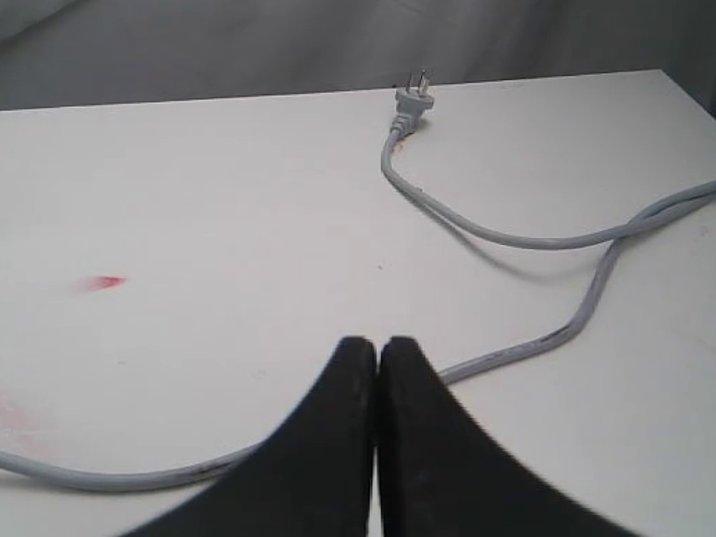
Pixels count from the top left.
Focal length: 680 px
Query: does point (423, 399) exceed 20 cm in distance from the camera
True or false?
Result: False.
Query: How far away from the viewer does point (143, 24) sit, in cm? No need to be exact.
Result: It's 89 cm away.
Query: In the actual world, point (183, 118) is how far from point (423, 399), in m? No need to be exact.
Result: ~0.59 m
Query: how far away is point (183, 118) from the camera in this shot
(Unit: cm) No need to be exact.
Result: It's 63 cm away.
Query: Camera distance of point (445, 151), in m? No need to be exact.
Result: Estimated at 0.56 m.
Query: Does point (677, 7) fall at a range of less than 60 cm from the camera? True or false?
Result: False.
